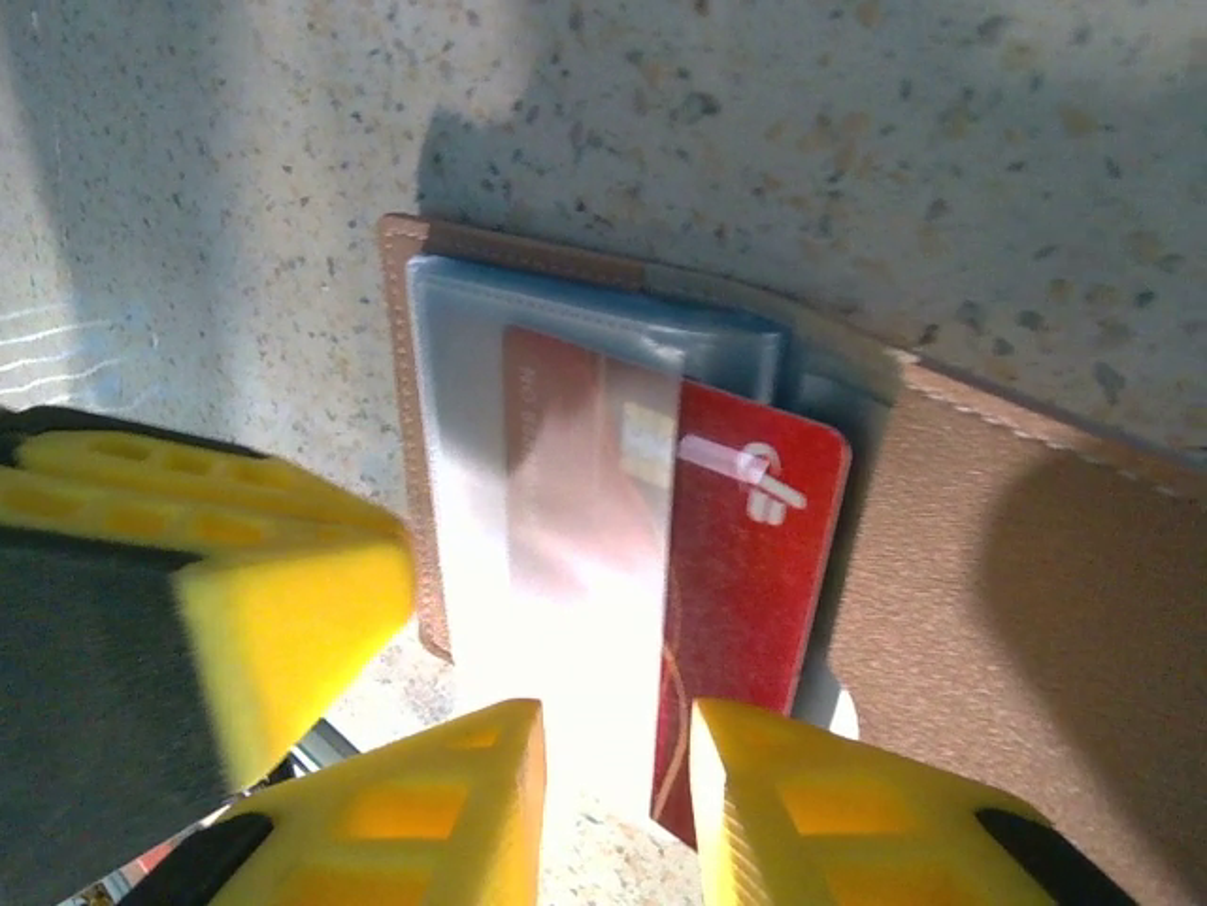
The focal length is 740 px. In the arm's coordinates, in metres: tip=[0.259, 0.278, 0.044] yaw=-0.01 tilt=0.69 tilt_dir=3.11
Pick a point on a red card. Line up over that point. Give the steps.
Red card: pixel (745, 567)
Spot straight below the gripper: (715, 642)
Error right in the picture ≈ 0.004 m
Error up in the picture ≈ 0.014 m
Picture right, in the arm's axes = (cos(yaw), sin(yaw)) = (cos(-0.01), sin(-0.01)) = (1.000, -0.010)
Picture up, in the arm's axes = (-sin(yaw), cos(yaw)) = (0.010, 1.000)
Move = error right × picture right + error up × picture up = 0.004 × (1.000, -0.010) + 0.014 × (0.010, 1.000) = (0.004, 0.014) m
New position = tip + move = (0.259, 0.278) + (0.004, 0.014) = (0.263, 0.292) m
Distance to move = √(0.004² + 0.014²) = 0.015 m
Already lined up (within 0.02 m)? 0.015 < 0.02, so yes
